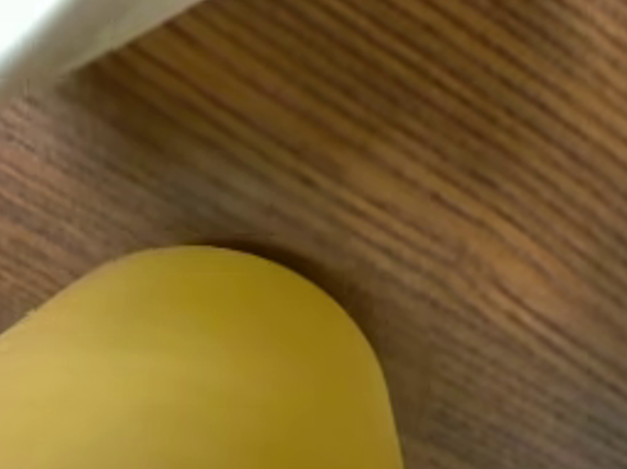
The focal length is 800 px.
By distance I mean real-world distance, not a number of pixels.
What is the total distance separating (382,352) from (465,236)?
0.96 inches

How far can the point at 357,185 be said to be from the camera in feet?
0.42

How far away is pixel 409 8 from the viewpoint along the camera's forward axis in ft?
0.39

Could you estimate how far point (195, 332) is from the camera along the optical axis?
0.09 meters

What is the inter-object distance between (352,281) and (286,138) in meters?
0.03

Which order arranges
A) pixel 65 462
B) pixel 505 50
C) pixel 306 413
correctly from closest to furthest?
pixel 65 462, pixel 306 413, pixel 505 50

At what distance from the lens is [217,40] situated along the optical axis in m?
0.12

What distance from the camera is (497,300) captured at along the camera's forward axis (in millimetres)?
128

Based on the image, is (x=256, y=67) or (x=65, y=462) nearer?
(x=65, y=462)

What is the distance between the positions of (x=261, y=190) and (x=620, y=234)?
0.188ft

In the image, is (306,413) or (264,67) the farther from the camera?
(264,67)

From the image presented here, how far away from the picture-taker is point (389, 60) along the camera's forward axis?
0.397 ft

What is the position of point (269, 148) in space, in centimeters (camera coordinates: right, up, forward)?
(-0.6, 1.3, 12.7)

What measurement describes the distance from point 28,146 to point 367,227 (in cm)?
5.4

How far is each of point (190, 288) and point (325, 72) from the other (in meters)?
0.04

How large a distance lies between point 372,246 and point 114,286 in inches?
1.58

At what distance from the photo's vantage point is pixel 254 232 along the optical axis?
0.13 metres

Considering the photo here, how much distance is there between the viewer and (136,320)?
96mm

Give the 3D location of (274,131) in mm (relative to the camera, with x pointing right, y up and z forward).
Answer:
(-6, 16, 126)

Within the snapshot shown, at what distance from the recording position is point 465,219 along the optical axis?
0.413 ft

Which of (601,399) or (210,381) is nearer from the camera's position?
(210,381)

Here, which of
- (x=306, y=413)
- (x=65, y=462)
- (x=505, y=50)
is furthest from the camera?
(x=505, y=50)

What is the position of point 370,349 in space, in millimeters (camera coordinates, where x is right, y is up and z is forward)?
(9, -19, 128)
